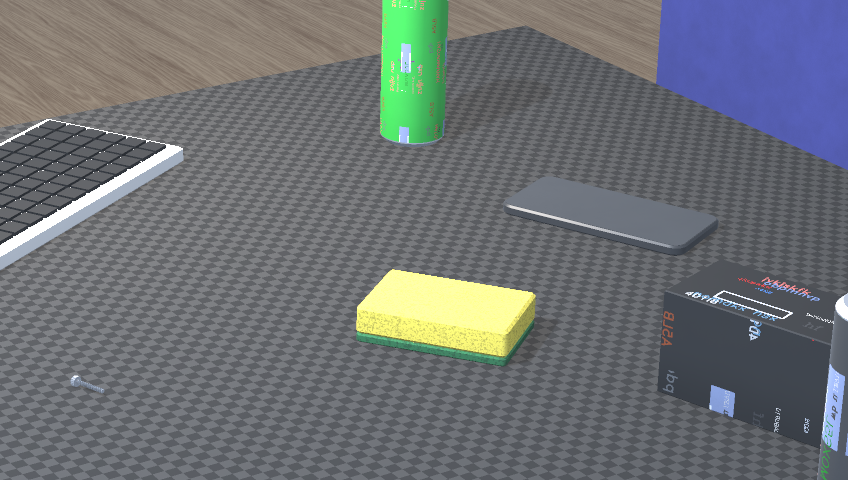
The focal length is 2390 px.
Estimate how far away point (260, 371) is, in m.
1.57
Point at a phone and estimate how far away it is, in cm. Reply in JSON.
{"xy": [611, 215], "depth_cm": 180.8}
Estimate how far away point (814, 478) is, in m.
1.45
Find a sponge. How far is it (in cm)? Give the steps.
Position in the image: (446, 317)
Edges: (361, 303), (530, 331)
Apparent span = √((530 − 361)² + (331 − 303)²) = 171 px
Real span ≈ 11.8 cm
Distance from the camera = focal length × real span / apparent span = 2390 × 11.8 / 171 = 164.9 cm
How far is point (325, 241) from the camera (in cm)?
176.8
